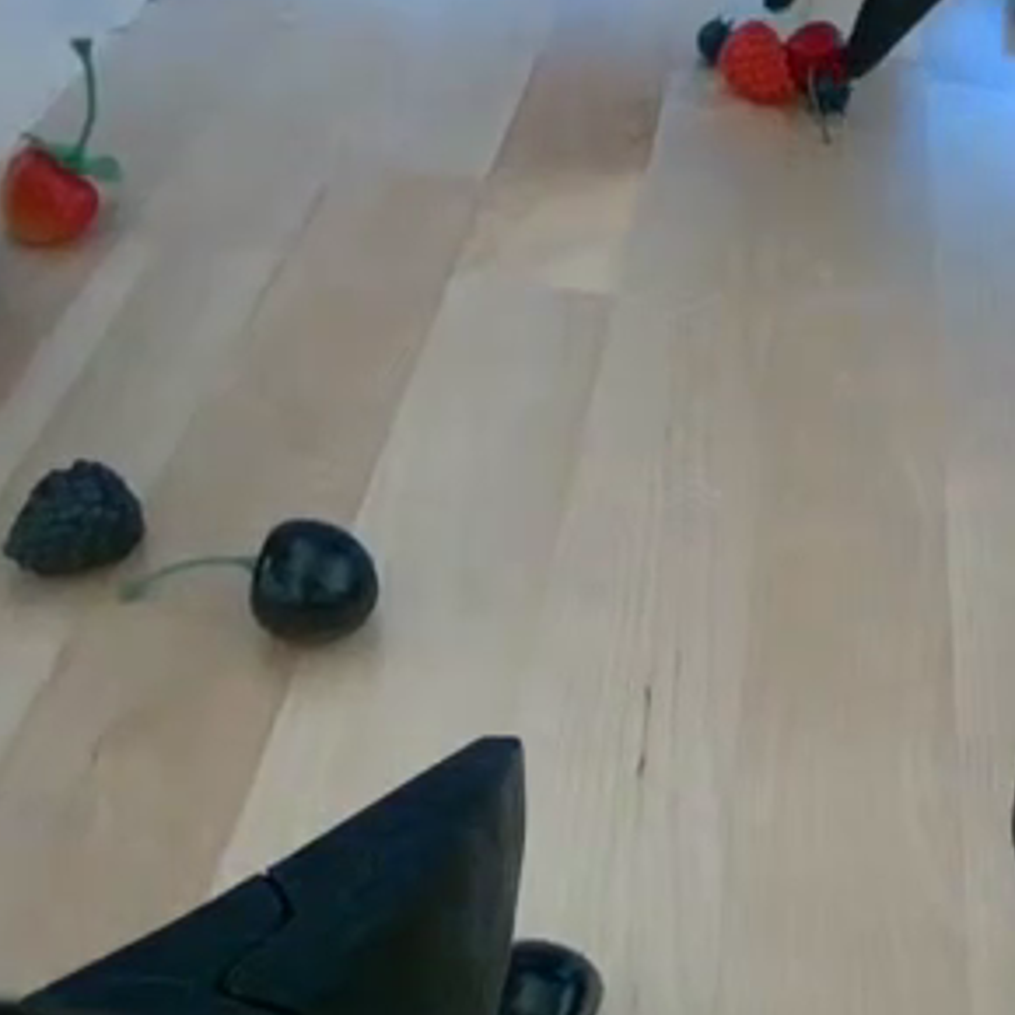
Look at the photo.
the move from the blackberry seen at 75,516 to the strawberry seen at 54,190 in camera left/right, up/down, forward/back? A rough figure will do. Left: 0.04 meters, then up: 0.09 meters, then forward: 0.07 meters
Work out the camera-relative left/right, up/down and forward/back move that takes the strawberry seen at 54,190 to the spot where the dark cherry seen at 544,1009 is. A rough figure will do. Right: 0.15 meters, then down: 0.17 meters, then back: 0.12 meters
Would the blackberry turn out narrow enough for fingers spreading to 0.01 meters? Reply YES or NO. NO
